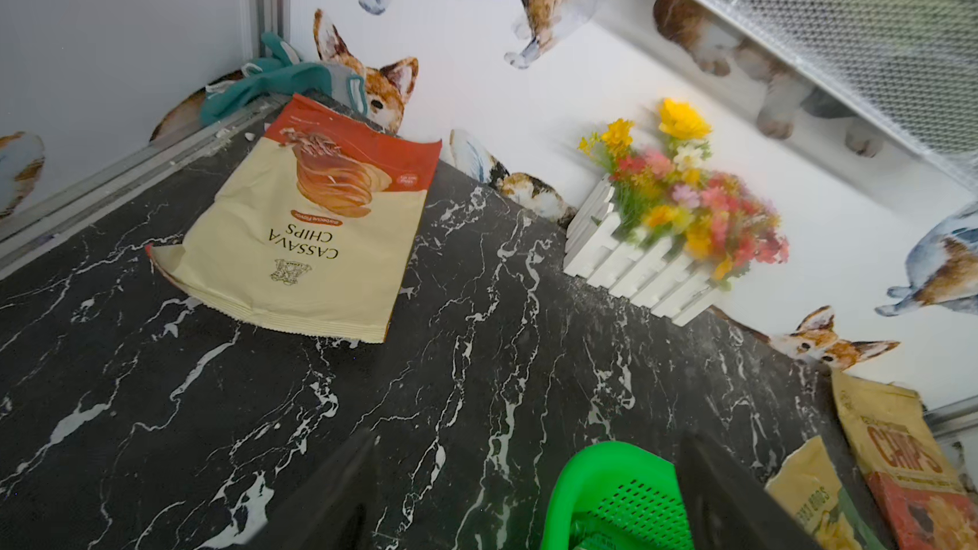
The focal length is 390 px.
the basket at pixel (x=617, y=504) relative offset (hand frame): Right by 69 mm, down by 247 mm, forward by 129 mm
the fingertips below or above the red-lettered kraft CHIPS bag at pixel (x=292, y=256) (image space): Below
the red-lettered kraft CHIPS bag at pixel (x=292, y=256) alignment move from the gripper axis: Left by 234 mm, down by 99 mm
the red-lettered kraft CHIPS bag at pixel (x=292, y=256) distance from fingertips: 364 mm
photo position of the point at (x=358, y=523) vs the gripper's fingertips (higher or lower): Lower
